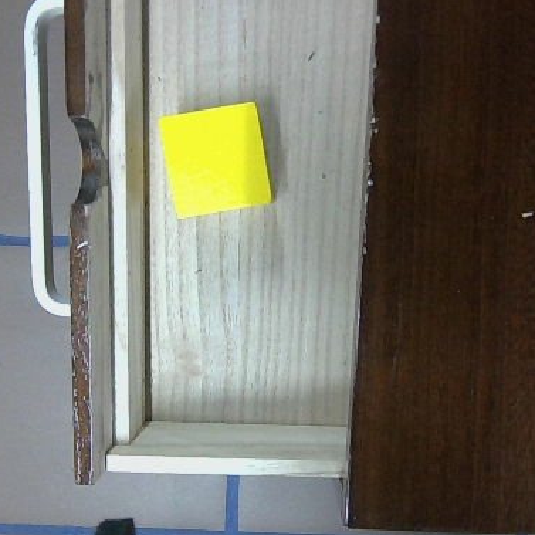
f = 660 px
- Counting the white handle and the block seen at [216, 165], how many lie further right in the image than the block seen at [216, 165]: none or one?
= none
- Rotate this image 180 degrees: would the block seen at [216, 165] then appear higher than the white handle?
= yes
- Which side of the block seen at [216, 165] is the midpoint between the block seen at [216, 165] and the white handle, left or right?
= left
- If you spun the picture half a turn, which of the block seen at [216, 165] or the white handle would sit higher in the frame?
= the block
